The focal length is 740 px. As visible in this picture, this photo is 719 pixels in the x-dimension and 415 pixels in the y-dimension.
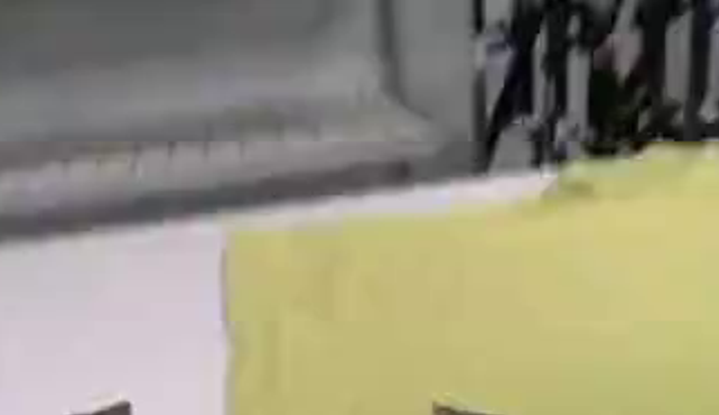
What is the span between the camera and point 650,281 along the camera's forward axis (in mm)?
483

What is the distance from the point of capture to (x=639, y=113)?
1341mm

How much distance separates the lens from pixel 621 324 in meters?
0.43

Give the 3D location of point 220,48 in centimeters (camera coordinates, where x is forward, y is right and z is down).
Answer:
(140.3, -26.9, -30.3)

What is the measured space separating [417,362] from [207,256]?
22.3 centimetres

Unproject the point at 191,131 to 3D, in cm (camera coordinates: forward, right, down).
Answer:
(128.1, -29.8, -13.4)

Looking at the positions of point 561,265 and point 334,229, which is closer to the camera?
point 561,265

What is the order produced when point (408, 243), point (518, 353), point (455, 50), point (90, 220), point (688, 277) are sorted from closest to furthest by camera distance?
point (518, 353), point (688, 277), point (408, 243), point (455, 50), point (90, 220)

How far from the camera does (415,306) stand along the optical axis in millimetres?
470

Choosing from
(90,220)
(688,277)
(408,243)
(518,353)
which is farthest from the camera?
(90,220)

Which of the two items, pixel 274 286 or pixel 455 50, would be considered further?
pixel 455 50

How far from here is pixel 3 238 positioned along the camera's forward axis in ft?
4.52

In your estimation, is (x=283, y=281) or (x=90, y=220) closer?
(x=283, y=281)

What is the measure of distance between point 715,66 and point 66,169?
120.0 cm

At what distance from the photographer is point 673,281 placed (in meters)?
0.48

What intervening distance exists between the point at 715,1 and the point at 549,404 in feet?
4.02

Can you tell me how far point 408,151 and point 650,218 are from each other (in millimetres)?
563

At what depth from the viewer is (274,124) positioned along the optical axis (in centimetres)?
126.7

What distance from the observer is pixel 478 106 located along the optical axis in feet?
3.44

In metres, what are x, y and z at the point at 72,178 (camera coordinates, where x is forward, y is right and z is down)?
(1.073, -0.435, -0.045)

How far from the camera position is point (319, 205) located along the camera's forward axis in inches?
25.81

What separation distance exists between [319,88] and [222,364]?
3.595 ft

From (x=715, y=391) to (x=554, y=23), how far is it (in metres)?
1.00
